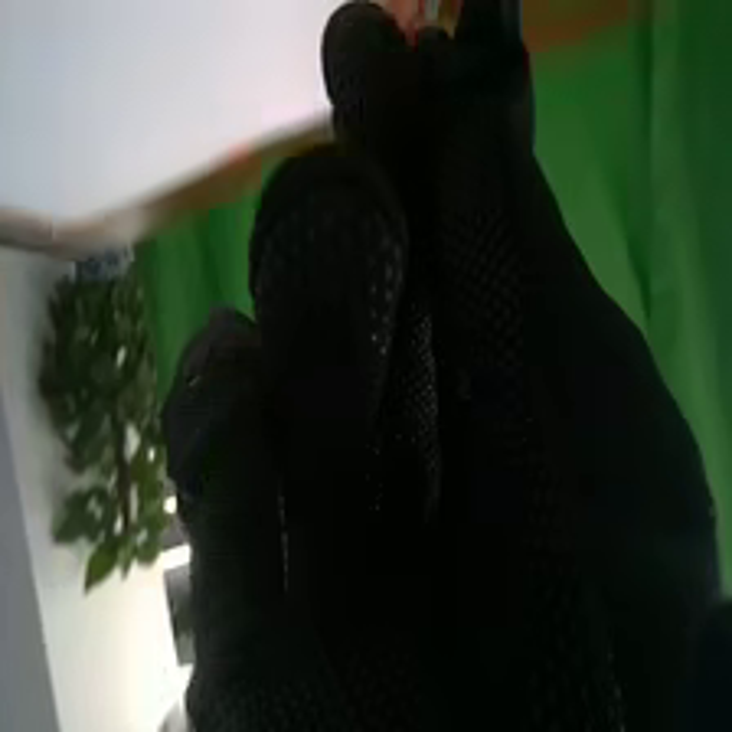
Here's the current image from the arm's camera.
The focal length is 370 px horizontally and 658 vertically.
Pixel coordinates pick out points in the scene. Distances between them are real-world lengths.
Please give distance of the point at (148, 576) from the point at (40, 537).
About 85.9 cm
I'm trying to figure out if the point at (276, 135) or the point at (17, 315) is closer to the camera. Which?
The point at (276, 135)
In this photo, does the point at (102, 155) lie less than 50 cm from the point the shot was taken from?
Yep
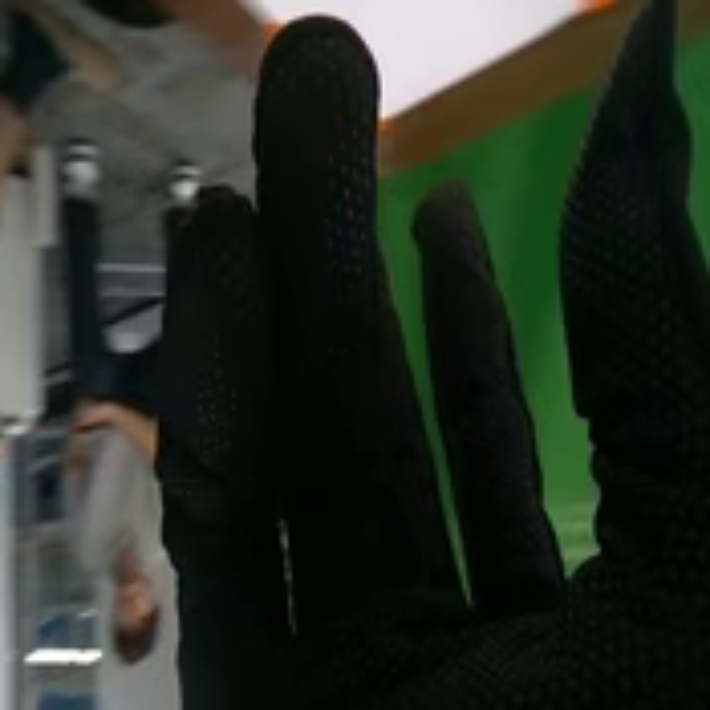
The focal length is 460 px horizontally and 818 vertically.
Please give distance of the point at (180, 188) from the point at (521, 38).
About 205.1 cm
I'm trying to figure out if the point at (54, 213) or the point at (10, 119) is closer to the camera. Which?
The point at (10, 119)
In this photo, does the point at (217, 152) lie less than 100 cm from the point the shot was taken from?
Nope
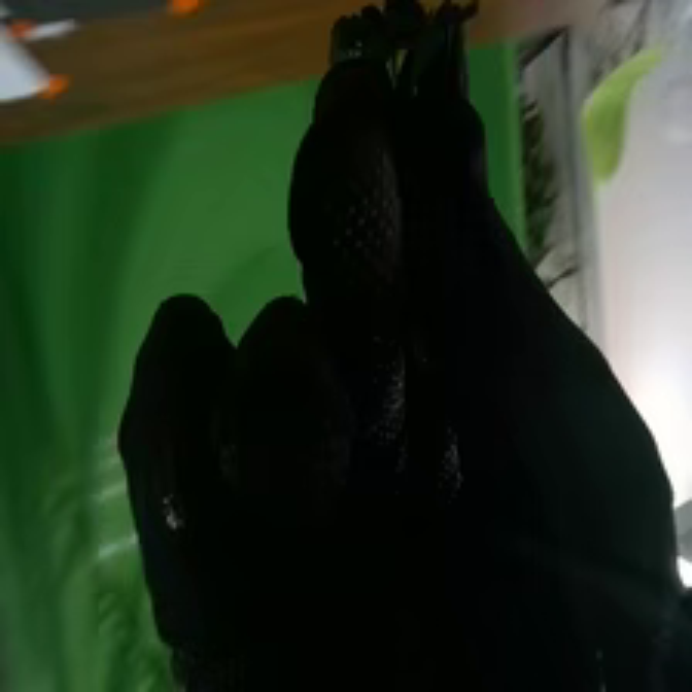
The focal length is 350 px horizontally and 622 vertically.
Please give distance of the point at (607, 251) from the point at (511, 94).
About 175.6 cm
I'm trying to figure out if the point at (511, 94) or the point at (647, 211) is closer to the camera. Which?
The point at (511, 94)
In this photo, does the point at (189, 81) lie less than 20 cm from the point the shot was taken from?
Nope
